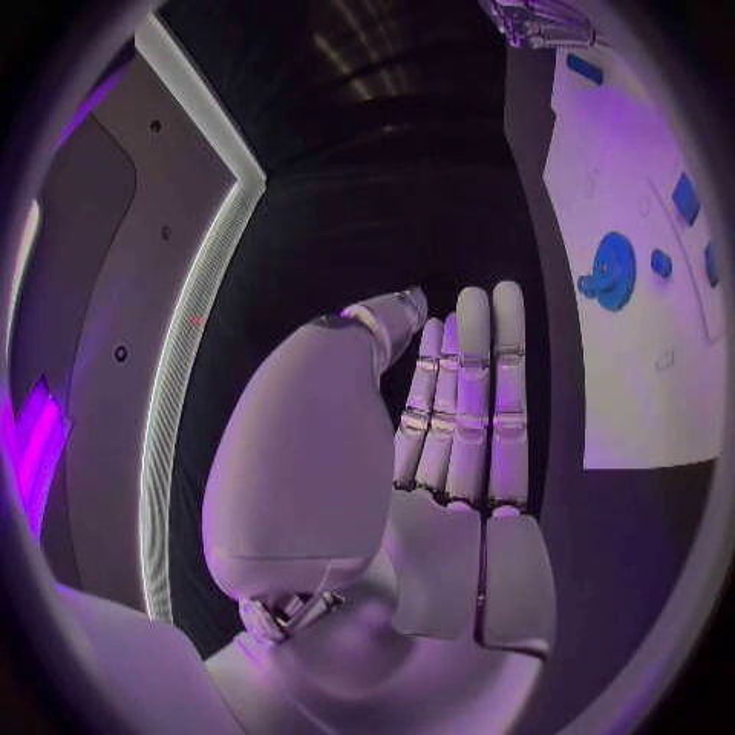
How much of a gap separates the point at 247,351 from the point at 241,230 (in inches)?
39.55

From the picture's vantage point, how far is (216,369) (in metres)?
1.078

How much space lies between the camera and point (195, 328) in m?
1.201

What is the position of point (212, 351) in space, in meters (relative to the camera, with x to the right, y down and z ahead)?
(-1.053, -0.087, 1.138)

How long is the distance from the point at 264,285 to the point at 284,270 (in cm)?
15.1

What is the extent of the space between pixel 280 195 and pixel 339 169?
50.5cm

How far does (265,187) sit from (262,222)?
1.546ft

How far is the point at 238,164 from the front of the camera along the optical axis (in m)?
1.297

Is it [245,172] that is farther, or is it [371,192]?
[245,172]

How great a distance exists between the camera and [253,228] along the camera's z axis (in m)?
1.294

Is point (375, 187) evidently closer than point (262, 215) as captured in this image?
Yes

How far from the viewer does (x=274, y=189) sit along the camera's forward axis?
4.416 ft

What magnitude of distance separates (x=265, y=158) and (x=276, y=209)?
2.207 ft

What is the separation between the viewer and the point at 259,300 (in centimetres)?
104.9

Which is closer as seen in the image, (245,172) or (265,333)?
(265,333)

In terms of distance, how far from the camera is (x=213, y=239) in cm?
124.0

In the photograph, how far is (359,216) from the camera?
0.932 m

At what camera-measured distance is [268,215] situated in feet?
4.126

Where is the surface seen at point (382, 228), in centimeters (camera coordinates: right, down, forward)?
(4.8, -50.4, 86.4)

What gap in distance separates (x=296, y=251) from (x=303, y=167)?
30.31 inches

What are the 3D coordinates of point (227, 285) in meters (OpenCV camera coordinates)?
(-1.033, -0.473, 1.241)
